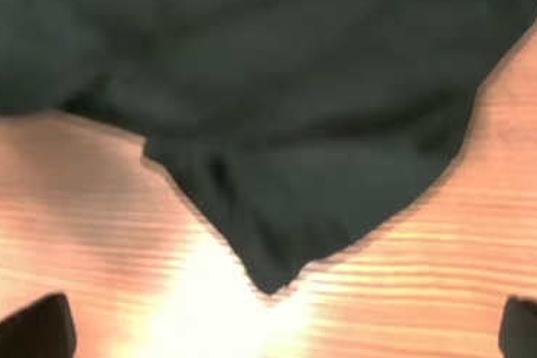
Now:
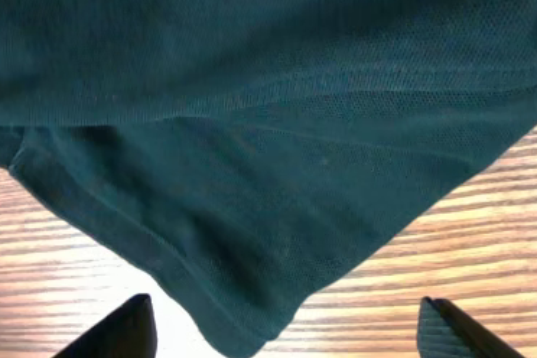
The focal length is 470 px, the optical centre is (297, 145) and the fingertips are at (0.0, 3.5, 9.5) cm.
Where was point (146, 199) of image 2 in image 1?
[232, 199]
